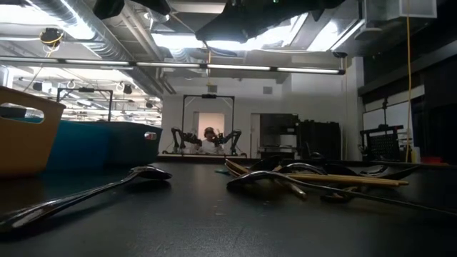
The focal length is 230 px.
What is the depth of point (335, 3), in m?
0.41
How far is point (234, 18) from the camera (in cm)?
36.2
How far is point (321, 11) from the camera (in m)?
0.38
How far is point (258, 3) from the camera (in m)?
0.31
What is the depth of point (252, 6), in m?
0.31
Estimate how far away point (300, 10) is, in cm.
38.6
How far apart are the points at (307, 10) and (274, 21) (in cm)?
6.1
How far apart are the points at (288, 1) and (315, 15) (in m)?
0.06
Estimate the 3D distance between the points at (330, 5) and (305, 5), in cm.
7.0
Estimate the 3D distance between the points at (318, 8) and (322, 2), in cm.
1.0
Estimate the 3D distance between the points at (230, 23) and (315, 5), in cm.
14.3
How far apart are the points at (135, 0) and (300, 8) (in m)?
0.27
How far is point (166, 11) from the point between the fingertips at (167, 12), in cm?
0.7
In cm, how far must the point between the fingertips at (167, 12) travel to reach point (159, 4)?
1.8
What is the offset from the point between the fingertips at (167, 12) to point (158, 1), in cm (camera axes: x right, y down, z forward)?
-1.0, -0.9, -1.7
